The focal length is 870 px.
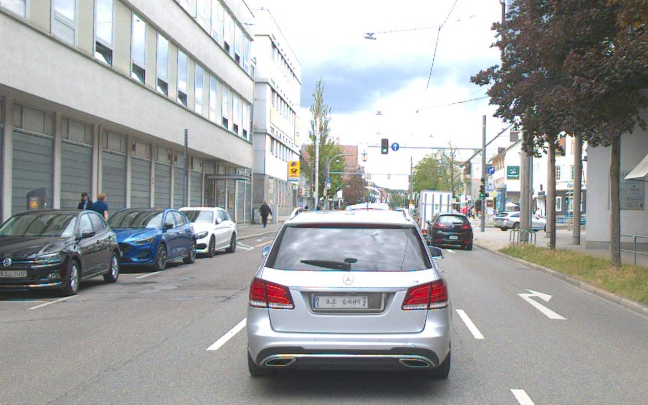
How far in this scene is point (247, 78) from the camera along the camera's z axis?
5483 centimetres

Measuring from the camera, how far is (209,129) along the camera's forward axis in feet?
142

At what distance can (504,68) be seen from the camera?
3102 cm

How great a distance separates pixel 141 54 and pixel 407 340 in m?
28.1

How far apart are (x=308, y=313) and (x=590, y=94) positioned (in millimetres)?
16425

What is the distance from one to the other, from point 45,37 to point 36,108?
2665 millimetres

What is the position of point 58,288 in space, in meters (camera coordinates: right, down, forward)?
(-4.41, 1.37, 14.86)

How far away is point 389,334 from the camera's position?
689 cm

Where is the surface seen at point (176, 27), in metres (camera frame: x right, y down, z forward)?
(-6.04, -6.86, 36.35)

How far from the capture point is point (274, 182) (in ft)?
227

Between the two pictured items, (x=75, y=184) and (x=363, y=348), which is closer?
(x=363, y=348)

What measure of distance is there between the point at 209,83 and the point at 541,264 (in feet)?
79.8

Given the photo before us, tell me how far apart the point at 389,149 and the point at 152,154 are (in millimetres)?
26414

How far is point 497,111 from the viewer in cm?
3096

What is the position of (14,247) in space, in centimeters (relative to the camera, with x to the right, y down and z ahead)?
(-515, 72, 1492)

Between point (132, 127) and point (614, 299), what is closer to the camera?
point (614, 299)

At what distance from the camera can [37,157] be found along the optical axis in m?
24.8

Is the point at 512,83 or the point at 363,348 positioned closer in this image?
the point at 363,348

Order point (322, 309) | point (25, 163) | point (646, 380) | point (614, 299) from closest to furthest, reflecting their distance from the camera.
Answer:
point (322, 309)
point (646, 380)
point (614, 299)
point (25, 163)

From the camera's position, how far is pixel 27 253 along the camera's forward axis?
14.8 metres

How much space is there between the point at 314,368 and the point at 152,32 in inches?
1111

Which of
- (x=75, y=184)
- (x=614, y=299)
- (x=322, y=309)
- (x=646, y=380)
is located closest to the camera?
(x=322, y=309)

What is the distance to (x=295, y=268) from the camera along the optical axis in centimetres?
699
